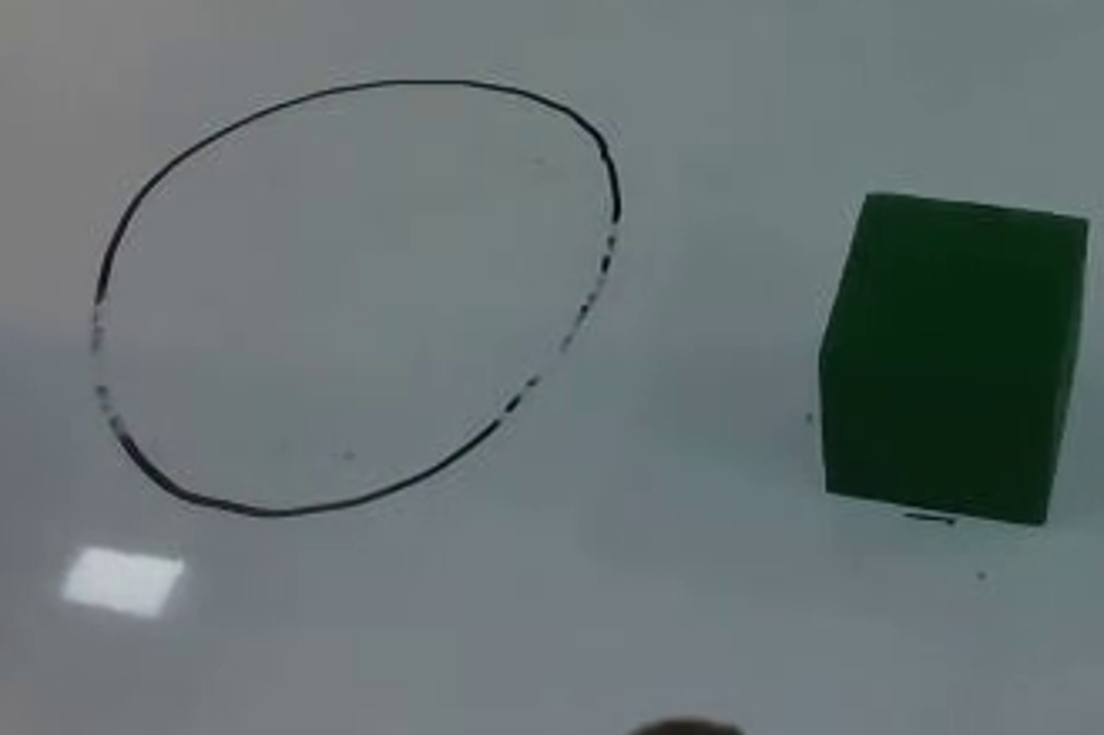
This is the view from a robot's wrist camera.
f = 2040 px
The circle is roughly 0.13 metres across.
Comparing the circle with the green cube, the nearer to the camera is the green cube.
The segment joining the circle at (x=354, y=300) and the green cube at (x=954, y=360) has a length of 0.17 metres.
